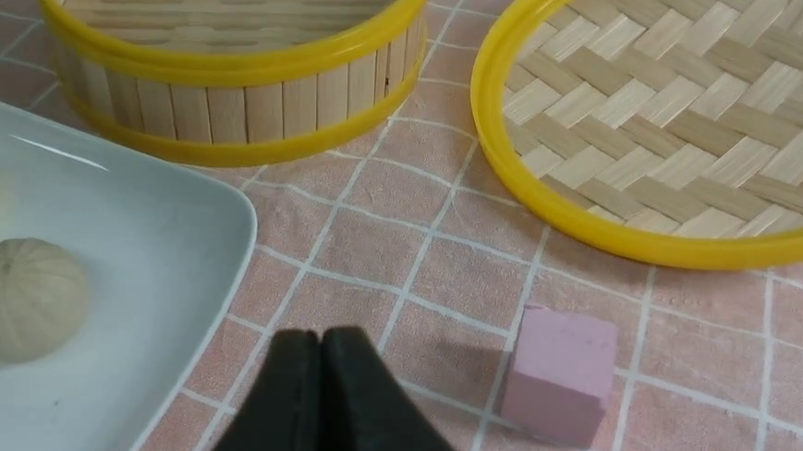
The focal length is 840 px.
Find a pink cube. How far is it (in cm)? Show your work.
Location: (564, 350)
Edge pixels: (547, 439), (574, 313)
Size in pixels = sqrt((574 - 547)^2 + (439 - 313)^2) = 129 px
Actual size: about 4.9 cm
Distance = focal length * actual size / size in pixels = 840 * 4.9 / 129 = 31.9 cm
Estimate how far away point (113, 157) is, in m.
0.426
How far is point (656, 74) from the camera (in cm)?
44.8
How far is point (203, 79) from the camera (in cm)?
40.2
